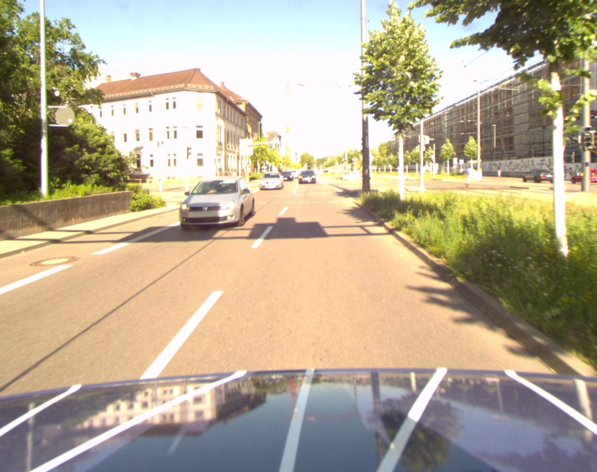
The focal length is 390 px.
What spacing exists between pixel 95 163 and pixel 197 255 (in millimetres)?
9013

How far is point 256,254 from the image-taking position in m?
8.19

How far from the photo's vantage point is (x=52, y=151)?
13345 millimetres

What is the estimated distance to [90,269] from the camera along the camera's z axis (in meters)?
7.49

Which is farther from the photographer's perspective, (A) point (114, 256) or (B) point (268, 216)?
(B) point (268, 216)

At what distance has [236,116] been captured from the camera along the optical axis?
63932 mm

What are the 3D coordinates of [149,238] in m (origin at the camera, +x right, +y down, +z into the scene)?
(-3.94, 0.02, 10.64)

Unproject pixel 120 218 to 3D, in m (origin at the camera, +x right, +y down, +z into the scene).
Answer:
(-6.45, -0.69, 14.42)

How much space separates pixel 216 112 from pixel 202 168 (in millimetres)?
7665

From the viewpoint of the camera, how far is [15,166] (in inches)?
430

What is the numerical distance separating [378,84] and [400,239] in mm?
8155

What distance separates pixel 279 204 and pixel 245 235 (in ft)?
28.7

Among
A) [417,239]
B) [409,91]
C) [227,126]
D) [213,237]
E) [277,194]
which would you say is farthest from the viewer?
[227,126]

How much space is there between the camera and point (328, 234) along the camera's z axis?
1018cm

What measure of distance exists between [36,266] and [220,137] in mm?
47450

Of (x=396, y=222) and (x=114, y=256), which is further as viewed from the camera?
(x=396, y=222)

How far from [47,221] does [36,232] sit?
49cm

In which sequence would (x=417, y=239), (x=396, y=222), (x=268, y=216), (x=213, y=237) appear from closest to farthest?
(x=417, y=239) < (x=396, y=222) < (x=213, y=237) < (x=268, y=216)

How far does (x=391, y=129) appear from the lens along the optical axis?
46.1 feet

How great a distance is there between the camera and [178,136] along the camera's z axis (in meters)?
57.9

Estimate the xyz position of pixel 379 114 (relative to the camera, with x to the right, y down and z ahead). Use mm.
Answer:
(3297, -4900, 15080)

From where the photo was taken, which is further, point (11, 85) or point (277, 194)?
point (277, 194)

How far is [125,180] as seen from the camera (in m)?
16.8
